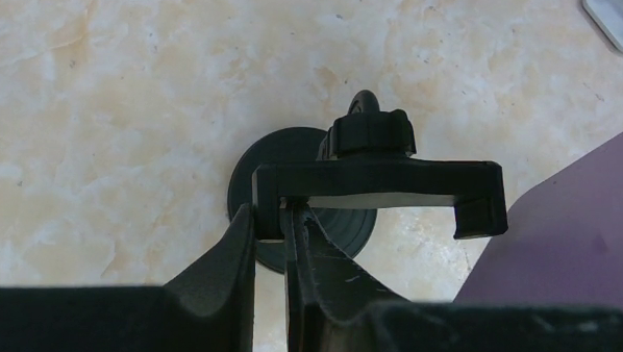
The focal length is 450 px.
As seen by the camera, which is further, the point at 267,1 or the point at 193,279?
the point at 267,1

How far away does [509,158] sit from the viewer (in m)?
0.38

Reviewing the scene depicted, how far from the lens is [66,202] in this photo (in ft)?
1.05

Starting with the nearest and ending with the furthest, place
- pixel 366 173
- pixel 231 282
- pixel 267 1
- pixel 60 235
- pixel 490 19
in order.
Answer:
pixel 231 282
pixel 366 173
pixel 60 235
pixel 267 1
pixel 490 19

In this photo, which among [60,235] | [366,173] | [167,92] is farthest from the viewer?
[167,92]

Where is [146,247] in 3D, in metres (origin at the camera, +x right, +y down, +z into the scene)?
(-0.121, 0.052, 0.323)

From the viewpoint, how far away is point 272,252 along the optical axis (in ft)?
1.06

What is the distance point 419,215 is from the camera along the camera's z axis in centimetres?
35.9

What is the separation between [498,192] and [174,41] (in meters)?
0.30

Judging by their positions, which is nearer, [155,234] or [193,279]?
[193,279]

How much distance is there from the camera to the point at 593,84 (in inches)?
15.98

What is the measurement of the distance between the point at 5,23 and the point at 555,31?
471mm

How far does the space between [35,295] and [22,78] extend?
374 mm

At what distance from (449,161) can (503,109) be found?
0.920 ft

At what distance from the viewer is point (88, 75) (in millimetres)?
341

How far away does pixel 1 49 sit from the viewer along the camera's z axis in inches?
13.15

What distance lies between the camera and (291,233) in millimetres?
132

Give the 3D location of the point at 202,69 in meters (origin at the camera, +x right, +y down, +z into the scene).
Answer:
(-0.088, -0.087, 0.356)

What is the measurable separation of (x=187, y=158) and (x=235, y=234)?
0.792 ft

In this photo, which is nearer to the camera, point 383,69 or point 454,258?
point 454,258

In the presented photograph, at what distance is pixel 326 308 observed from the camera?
69 millimetres

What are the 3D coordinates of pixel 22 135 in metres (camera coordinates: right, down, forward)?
(-0.220, -0.030, 0.324)

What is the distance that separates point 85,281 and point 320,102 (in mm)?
222
